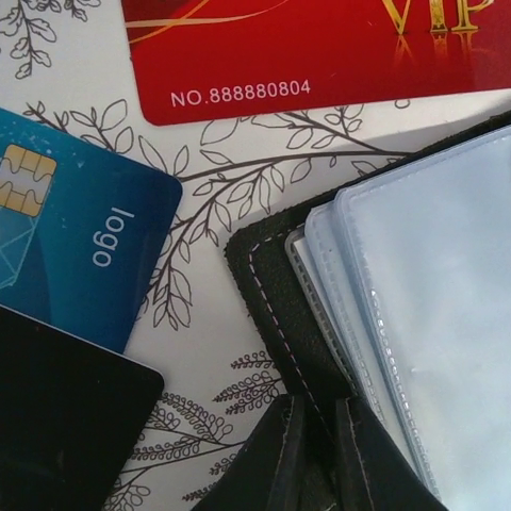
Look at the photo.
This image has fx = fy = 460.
In the photo, the blue card at (20,213) appears, relative to the red VIP card at (246,58), more to the left.
In this shot, the vertical image direction of the blue card at (20,213) with respect to the red VIP card at (246,58) is down.
